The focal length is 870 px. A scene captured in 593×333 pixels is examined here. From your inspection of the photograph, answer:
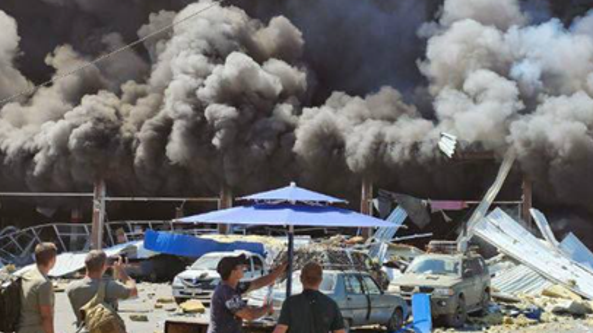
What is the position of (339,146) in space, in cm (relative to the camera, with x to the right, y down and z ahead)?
(167, -76, 3382)

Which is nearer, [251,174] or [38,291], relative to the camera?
[38,291]

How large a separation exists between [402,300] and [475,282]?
9.72ft

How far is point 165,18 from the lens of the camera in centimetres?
4290

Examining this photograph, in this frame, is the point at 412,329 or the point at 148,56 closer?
the point at 412,329

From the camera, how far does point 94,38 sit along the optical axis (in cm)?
4598

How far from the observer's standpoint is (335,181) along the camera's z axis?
34149 mm

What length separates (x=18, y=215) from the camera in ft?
140

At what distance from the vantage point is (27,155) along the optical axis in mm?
39229

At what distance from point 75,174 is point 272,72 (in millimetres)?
9475

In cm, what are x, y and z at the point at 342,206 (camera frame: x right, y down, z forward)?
(47, 41, 895)

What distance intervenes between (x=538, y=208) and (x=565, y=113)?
3.63 metres

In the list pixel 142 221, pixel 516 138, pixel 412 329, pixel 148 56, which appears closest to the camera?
pixel 412 329

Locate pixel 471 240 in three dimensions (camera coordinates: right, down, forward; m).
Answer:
(5.76, 2.43, 28.63)

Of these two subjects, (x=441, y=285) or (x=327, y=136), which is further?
(x=327, y=136)

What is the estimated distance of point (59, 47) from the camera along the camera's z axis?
46808 millimetres

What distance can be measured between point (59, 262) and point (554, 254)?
15.7m

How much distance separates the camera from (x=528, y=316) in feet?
61.8

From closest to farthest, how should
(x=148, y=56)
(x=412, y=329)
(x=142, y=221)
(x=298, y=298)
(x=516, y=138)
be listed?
(x=298, y=298) < (x=412, y=329) < (x=516, y=138) < (x=142, y=221) < (x=148, y=56)

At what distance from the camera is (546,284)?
23.0 meters

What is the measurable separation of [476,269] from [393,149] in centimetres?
1370

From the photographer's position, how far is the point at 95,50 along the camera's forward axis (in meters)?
45.7

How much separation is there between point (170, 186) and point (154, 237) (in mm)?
12313
